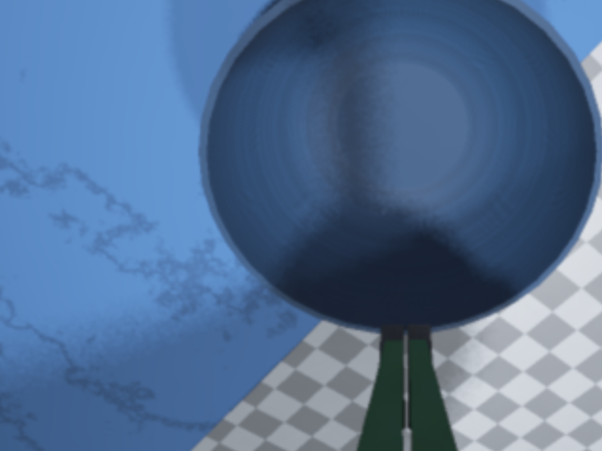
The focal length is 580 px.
A string stretched from the surface at <161, 399> to the bowl located at <401, 148> would measure 23 cm.
The surface at <65, 342> and the surface at <431, 38> differ in depth, and the closer of them is the surface at <431, 38>.
The range offset of the surface at <257, 306> beyond the bowl located at <401, 148> is 7 cm.
Comparing the surface at <161, 399> and the surface at <540, 38>, the more distant object is the surface at <161, 399>.
The vector from the surface at <314, 295> to the surface at <540, 38> has a length of 15 cm.
The depth of the surface at <314, 295> is 27 cm.
The distance between the lens and the surface at <234, 293> is 35 cm.
